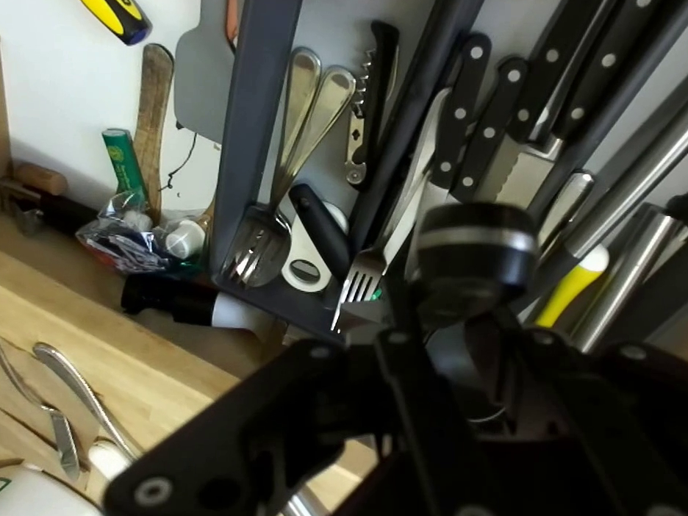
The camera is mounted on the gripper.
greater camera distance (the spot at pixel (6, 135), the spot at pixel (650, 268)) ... The spot at pixel (6, 135).
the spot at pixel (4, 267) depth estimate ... 36 centimeters.
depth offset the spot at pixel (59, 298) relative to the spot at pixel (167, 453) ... 27 centimeters.
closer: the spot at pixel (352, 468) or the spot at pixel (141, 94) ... The spot at pixel (352, 468).
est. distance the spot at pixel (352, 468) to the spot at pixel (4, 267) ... 27 centimeters.
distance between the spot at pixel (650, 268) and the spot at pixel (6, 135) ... 59 centimeters.
